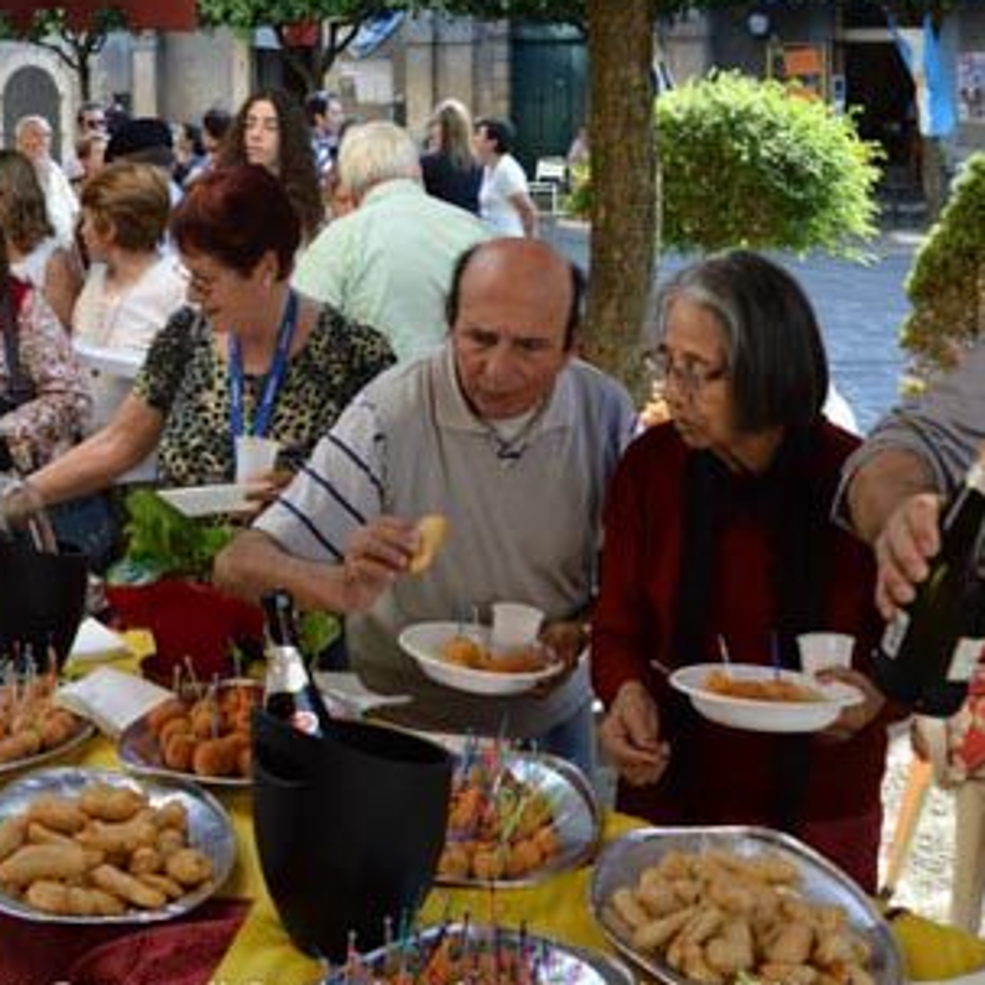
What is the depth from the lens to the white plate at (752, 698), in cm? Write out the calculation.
Opposite edges: (666, 681), (860, 706)
Physical size across the line of sight ~ 25.2 cm
Size in pixels = sqrt((860 - 666)**2 + (706 - 681)**2) = 196 px
Focal length ~ 1660 px
Distance from the camera = focal length * physical size / size in pixels = 1660 * 25.2 / 196 = 213.4 cm
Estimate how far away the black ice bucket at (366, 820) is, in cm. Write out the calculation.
Opposite edges: (340, 717), (340, 963)
Physical size across the line of sight ~ 26.8 cm
Size in pixels = 963 - 717 = 246 px
Distance from the camera = focal length * physical size / size in pixels = 1660 * 26.8 / 246 = 180.8 cm
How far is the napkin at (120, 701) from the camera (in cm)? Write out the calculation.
Opposite edges: (56, 692), (170, 698)
Physical size across the line of sight ~ 17.8 cm
Size in pixels = sqrt((170 - 56)**2 + (698 - 692)**2) = 114 px
Distance from the camera = focal length * physical size / size in pixels = 1660 * 17.8 / 114 = 259.2 cm
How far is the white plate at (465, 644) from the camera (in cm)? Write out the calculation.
Opposite edges: (404, 628), (556, 678)
Physical size across the line of sight ~ 23.9 cm
Size in pixels = sqrt((556 - 404)**2 + (678 - 628)**2) = 160 px
Distance from the camera = focal length * physical size / size in pixels = 1660 * 23.9 / 160 = 248.0 cm
